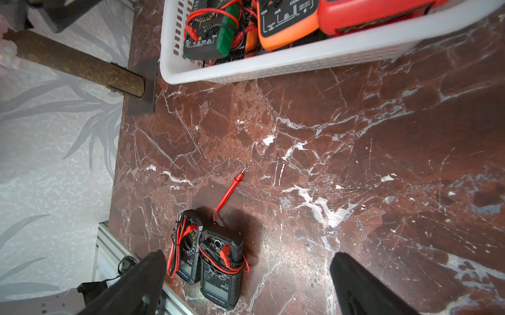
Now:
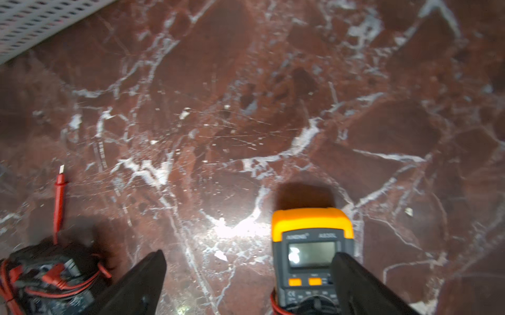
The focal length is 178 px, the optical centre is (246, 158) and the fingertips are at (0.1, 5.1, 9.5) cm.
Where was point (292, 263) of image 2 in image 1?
out of view
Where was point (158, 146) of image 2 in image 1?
[342, 192]
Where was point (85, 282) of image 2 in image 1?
[237, 269]
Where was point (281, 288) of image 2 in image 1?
out of view
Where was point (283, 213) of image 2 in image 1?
out of view
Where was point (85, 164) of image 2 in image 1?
[262, 175]
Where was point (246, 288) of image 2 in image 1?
out of view
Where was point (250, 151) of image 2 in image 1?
[465, 250]
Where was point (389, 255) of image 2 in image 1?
out of view
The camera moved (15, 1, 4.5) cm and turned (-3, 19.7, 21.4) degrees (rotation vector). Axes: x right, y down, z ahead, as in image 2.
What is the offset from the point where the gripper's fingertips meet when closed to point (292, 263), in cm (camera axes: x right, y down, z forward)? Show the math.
Match in image 1: out of view, so can't triangulate
Depth by eye ≈ 15.6 cm
Right of the camera ≈ 4.1 cm
Down from the camera ≈ 8.6 cm
From the fingertips = (right, down, depth) - fingertips = (4.1, 8.6, 15.6) - (0.1, 5.1, 9.5) = (4.0, 3.5, 6.1) cm
Between the fingers? no
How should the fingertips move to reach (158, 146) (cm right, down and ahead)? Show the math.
Match in image 1: (342, 192)
Lens distortion: small
Without the rotation = (342, 192) rotated by (3, -19.7, -21.4) degrees = (277, 157)
Shift in x = 277 - 158 = 119 px
Pixels from centre = 277 - 246 = 31 px
Depth = (focal length · move right - pixels from centre · move ahead) / shift = (178 · 15 - 31 · 4.5) / 119 = (2670 - 139.5) / 119 = 2530.5 / 119 = 21.3 cm
Right of the camera = (x - centre x) · depth / focal length = (158 - 246) · 21.3 / 178 = -10.5 cm
Down from the camera = (y - centre y) · depth / focal length = (146 - 158) · 21.3 / 178 = -1.4 cm
From the fingertips = (right, down, depth) - fingertips = (-10.5, -1.4, 21.3) - (0.1, 5.1, 9.5) = (-10.6, -6.5, 11.8) cm
Between the fingers? no
